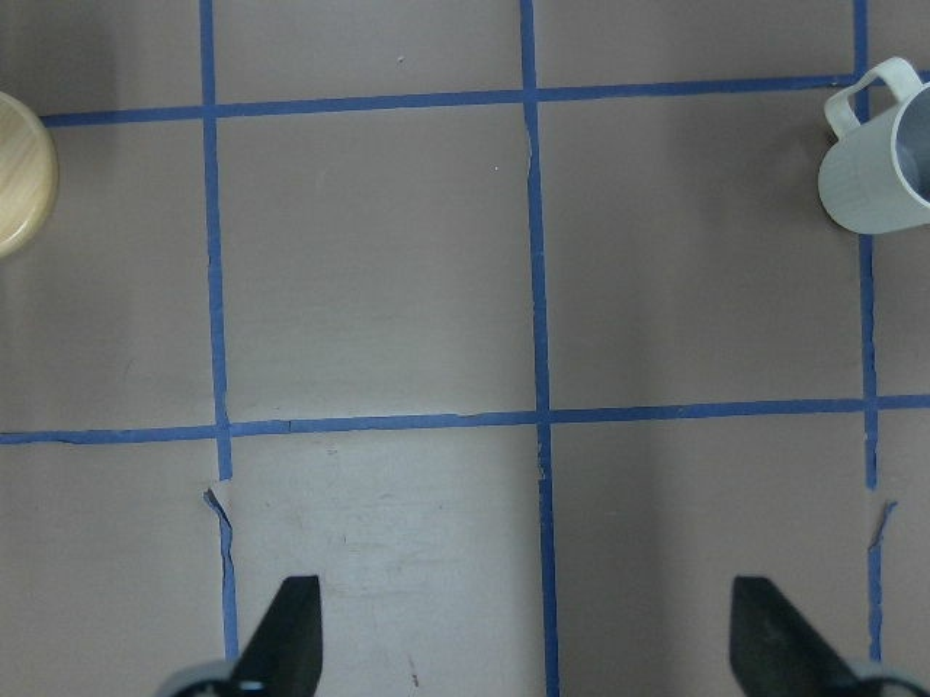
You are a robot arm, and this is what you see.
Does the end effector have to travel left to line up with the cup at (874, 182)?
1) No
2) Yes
1

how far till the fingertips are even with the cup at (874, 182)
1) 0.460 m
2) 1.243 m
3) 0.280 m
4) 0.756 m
3

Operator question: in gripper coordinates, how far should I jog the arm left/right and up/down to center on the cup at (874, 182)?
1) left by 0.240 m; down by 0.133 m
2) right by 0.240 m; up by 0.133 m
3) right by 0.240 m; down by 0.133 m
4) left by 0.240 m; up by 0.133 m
2

